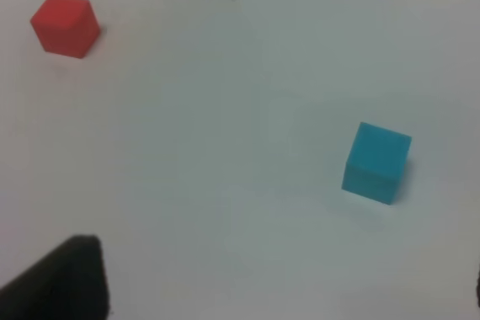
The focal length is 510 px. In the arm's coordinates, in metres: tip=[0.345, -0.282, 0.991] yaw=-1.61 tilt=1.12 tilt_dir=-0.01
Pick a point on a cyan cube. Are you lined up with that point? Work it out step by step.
Cyan cube: at (376, 159)
Where the gripper would land if lowered straight down: below the image
Error right in the image ≈ 0.078 m
Error up in the image ≈ 0.185 m
Image right, in the arm's axes = (cos(yaw), sin(yaw)) = (cos(-1.61), sin(-1.61)) = (-0.039, -0.999)
Image up, in the arm's axes = (-sin(yaw), cos(yaw)) = (0.999, -0.039)
Move = error right × image right + error up × image up = 0.078 × (-0.039, -0.999) + 0.185 × (0.999, -0.039) = (0.182, -0.085) m
Target = tip + move = (0.345, -0.282) + (0.182, -0.085) = (0.527, -0.367) m
Length of the move = √(0.182² + (-0.085)²) = 0.201 m
Lined up (within 0.02 m)? 0.201 ≥ 0.02, so no
